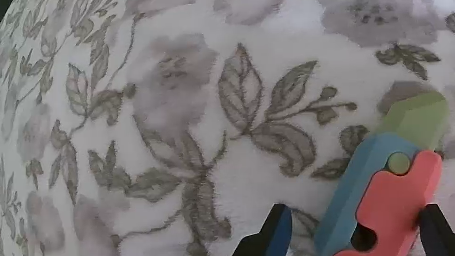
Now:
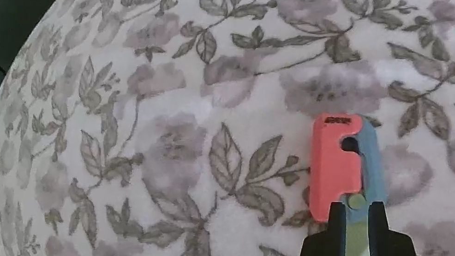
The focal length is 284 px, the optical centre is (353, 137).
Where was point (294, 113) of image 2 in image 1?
[333, 36]
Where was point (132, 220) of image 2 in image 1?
[118, 168]
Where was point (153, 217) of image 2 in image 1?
[143, 163]
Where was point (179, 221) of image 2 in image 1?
[175, 168]
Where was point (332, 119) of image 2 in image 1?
moved
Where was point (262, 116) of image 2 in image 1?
[291, 37]
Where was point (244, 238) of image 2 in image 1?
[260, 192]
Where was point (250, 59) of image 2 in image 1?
out of view
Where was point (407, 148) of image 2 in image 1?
out of view
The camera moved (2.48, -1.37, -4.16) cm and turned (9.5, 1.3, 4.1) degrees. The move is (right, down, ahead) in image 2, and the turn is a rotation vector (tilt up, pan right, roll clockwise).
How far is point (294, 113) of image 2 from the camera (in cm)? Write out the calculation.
Match in image 1: (333, 36)
Lens distortion: too large to triangulate
Depth by eye: about 20.5 cm
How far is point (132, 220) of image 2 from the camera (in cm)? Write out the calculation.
Match in image 1: (118, 168)
Lens distortion: too large to triangulate
Depth by eye: about 16.0 cm
